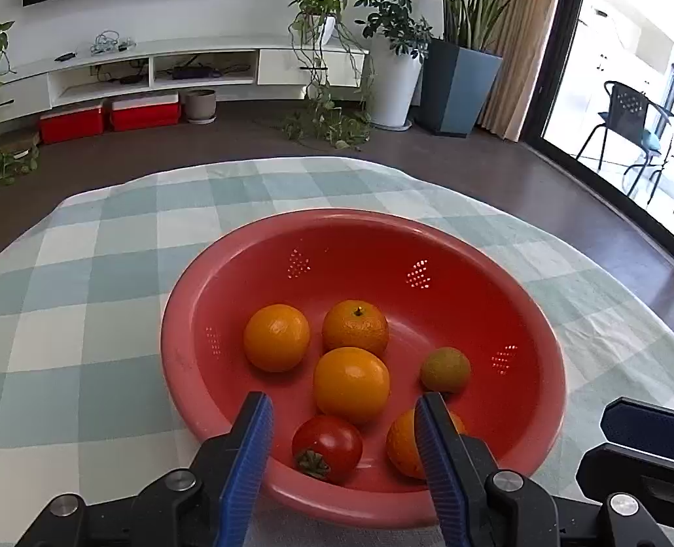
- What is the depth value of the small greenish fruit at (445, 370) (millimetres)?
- 208 millimetres.
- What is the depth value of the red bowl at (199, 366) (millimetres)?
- 155 millimetres.
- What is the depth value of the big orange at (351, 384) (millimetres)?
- 184 millimetres.
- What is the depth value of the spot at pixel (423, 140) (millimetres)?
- 2057 millimetres.
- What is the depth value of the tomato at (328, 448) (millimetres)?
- 161 millimetres.
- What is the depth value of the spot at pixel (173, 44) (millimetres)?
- 1602 millimetres.
